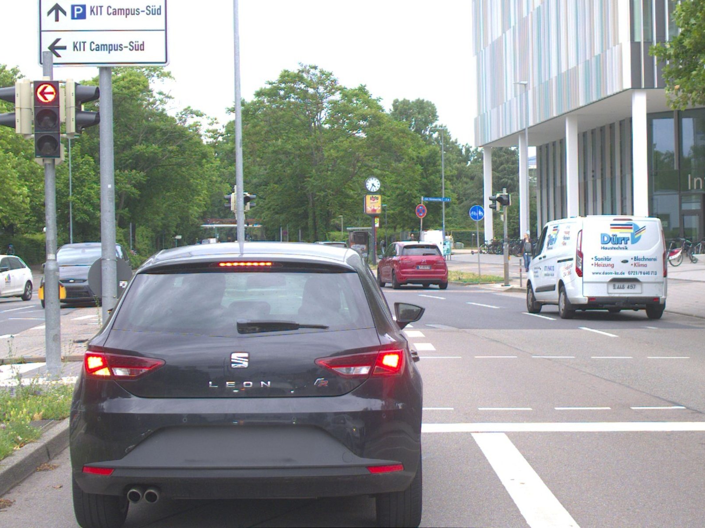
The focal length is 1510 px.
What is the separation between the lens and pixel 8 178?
258ft

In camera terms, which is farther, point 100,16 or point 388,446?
point 100,16

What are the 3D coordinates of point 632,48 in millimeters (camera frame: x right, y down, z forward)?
(13197, -10084, 71068)

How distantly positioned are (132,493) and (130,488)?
0.11ft

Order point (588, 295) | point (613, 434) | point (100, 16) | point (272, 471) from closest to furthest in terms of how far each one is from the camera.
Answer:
point (272, 471) < point (613, 434) < point (100, 16) < point (588, 295)

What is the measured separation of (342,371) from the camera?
686cm

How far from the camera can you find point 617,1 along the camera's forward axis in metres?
73.4

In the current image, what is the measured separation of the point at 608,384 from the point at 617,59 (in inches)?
2376

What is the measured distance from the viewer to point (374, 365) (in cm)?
691

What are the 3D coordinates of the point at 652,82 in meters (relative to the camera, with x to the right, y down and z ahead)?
(13.93, -8.38, 70.16)

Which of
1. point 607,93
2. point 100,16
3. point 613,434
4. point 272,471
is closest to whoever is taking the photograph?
point 272,471

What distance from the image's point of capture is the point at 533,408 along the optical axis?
1315 centimetres

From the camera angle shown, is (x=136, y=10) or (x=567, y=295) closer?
(x=136, y=10)

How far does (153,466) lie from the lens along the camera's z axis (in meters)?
6.82

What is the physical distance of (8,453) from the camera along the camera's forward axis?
923 centimetres

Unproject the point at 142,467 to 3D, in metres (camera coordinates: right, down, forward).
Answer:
(-0.95, 0.91, 6.79)

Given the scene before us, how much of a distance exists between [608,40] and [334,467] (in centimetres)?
7071

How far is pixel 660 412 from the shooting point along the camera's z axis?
42.1ft

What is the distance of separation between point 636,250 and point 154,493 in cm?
2191

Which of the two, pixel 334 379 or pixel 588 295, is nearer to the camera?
pixel 334 379

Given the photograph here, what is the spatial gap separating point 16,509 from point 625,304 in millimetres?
20783

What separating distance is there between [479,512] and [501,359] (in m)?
10.3

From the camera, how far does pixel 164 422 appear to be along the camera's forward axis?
6845 millimetres
